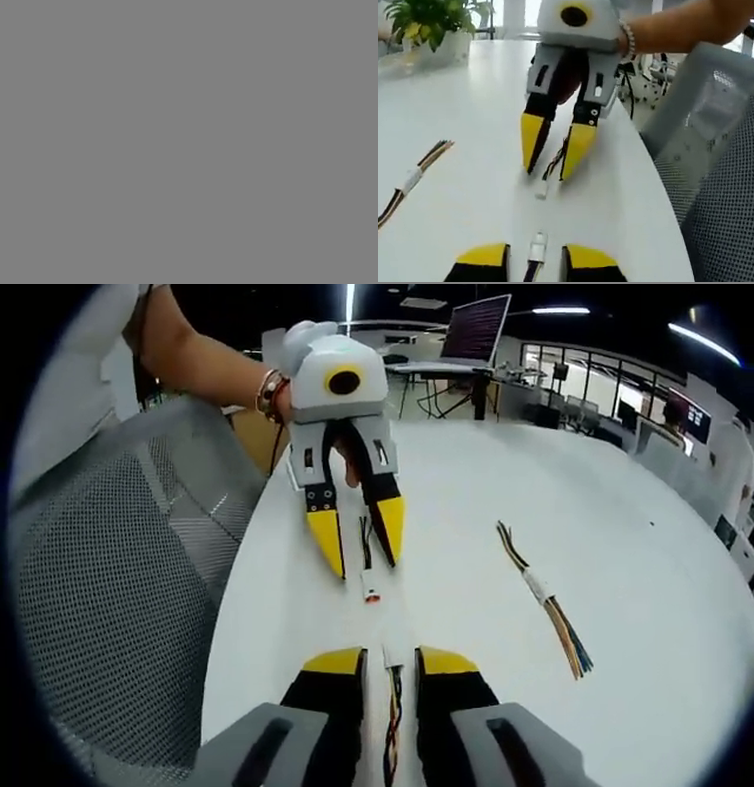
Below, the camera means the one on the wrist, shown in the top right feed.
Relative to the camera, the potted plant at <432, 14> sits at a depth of 46 centimetres.
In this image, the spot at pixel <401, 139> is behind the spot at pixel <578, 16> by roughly 6 centimetres.
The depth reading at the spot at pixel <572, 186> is 19 centimetres.
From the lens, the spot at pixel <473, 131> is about 25 centimetres away.
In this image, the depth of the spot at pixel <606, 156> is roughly 24 centimetres.
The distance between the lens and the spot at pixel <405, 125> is 25 centimetres.
